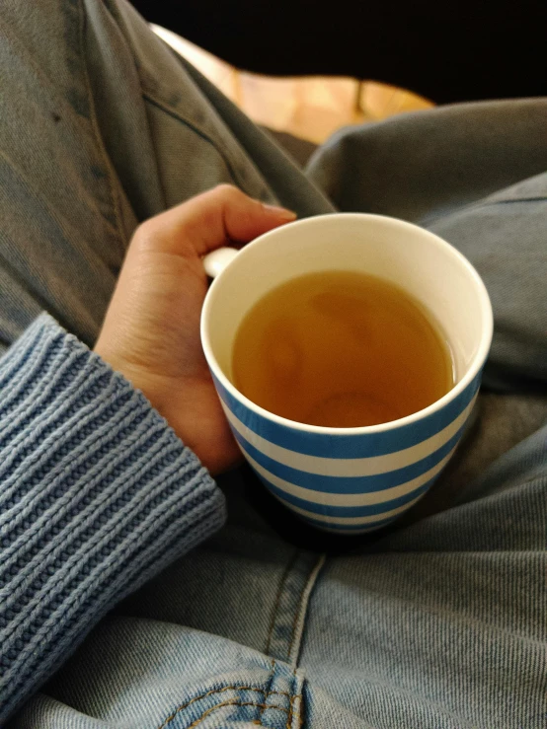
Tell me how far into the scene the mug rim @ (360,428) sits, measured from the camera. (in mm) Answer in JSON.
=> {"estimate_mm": 198}
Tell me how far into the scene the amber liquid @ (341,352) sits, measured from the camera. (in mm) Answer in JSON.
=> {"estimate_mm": 285}
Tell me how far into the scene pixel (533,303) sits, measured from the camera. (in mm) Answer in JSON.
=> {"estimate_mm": 283}
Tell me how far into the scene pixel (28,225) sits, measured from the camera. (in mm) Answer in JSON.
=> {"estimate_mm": 283}
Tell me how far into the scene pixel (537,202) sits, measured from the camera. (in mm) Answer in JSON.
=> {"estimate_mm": 297}
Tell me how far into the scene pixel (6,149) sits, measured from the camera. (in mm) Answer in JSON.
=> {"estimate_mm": 281}
